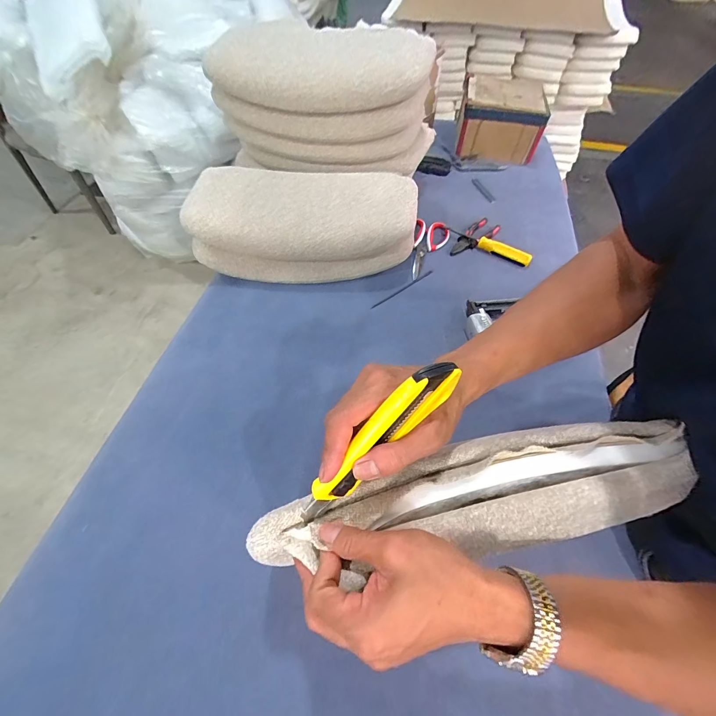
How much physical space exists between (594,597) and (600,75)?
2.052 metres

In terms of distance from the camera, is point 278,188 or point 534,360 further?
point 278,188

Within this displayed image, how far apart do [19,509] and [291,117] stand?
153.3cm

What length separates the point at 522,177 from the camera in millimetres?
889

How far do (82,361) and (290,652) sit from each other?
5.255 feet

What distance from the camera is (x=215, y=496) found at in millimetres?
463

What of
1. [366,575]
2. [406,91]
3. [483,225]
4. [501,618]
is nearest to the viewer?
[501,618]

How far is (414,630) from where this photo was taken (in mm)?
196

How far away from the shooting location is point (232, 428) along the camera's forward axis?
514 mm

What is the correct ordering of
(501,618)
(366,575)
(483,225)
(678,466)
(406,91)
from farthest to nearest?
1. (483,225)
2. (406,91)
3. (678,466)
4. (366,575)
5. (501,618)

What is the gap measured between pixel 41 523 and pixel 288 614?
4.300 ft

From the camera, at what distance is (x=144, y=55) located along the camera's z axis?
3.824 ft

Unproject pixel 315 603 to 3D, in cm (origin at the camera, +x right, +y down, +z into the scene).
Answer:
(-2.8, 16.2, 22.2)

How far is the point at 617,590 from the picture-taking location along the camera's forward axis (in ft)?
0.732

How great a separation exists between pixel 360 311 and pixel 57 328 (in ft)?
5.690

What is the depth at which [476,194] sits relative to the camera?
859 mm

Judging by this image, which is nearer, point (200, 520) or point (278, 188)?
point (200, 520)

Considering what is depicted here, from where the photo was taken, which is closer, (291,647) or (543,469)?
(543,469)

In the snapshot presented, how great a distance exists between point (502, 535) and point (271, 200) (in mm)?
635

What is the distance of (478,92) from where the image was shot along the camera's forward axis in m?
0.860

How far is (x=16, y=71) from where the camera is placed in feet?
3.704

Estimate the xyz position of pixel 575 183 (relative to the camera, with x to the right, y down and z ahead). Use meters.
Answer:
(1.381, -1.111, 2.141)

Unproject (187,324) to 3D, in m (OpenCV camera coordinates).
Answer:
(-0.318, -0.062, 0.628)
